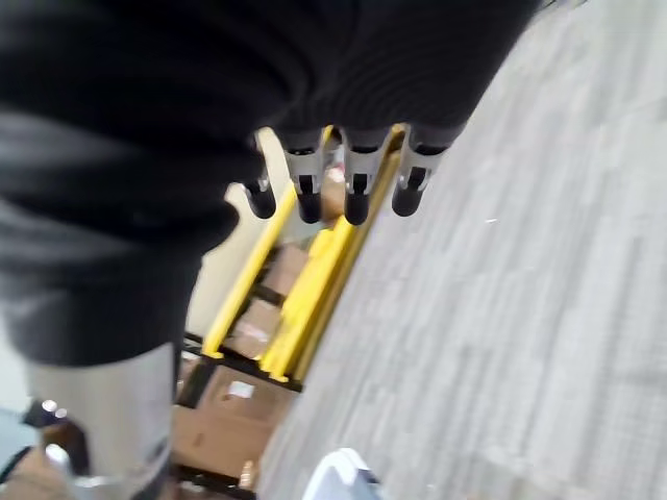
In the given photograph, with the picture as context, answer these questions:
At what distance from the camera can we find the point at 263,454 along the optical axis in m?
1.717

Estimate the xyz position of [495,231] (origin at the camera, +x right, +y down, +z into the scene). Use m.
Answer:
(0.529, -0.103, 0.991)

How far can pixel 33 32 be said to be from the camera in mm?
50

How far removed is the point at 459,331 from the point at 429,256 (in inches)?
14.49

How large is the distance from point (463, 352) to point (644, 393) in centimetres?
39.3

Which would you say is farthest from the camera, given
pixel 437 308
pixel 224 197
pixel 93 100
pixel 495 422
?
pixel 437 308

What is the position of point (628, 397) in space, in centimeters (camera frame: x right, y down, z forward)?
(51.4, 21.7, 54.3)

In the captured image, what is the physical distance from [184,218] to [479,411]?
2.892 ft

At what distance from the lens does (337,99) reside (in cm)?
8.9

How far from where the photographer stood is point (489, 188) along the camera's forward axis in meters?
1.108

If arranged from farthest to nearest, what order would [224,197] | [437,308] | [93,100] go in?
1. [437,308]
2. [224,197]
3. [93,100]

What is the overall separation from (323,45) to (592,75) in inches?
49.66

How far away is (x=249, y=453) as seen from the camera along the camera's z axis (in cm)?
169.4

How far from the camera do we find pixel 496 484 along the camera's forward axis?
2.185 ft

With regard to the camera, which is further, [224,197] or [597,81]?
[597,81]

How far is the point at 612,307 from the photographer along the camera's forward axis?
62.8 centimetres

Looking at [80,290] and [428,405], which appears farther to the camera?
[428,405]

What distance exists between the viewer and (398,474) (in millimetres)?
898

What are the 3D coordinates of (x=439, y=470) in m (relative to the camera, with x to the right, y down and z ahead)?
(0.290, 0.491, 0.797)

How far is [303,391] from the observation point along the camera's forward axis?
1.662 metres

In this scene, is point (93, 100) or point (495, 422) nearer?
point (93, 100)

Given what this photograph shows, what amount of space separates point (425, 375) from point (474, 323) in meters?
0.211

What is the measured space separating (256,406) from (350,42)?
1862 mm
